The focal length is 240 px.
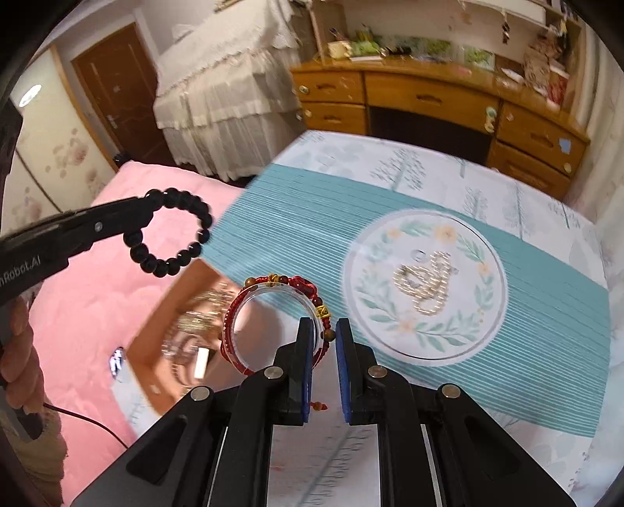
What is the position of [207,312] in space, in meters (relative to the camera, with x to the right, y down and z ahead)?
(-0.147, 0.056, 0.280)

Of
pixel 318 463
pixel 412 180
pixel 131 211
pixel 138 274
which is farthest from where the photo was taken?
pixel 138 274

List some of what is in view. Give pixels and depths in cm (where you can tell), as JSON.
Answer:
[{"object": "round floral mat", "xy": [483, 335], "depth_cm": 21.2}, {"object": "pearl necklace", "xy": [425, 282]}, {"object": "clear bangle", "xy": [273, 324]}]

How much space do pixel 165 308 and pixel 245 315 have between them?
0.435ft

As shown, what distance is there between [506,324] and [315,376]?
0.22m

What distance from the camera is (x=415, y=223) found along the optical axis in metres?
0.30

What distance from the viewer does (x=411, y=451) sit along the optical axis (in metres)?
0.04

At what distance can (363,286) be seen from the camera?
0.27m

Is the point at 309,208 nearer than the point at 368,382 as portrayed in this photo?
No

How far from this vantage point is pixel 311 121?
3.220 ft

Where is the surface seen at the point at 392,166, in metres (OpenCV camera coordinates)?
(0.122, -0.175, 0.375)

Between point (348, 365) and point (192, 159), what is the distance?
88.25 inches

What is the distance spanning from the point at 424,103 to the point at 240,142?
1.05 m

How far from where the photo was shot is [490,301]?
0.23 m

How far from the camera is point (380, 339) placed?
236 millimetres

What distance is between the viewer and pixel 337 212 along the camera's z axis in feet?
1.11

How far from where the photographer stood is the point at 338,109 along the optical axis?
0.86m

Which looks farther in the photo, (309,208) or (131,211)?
(309,208)
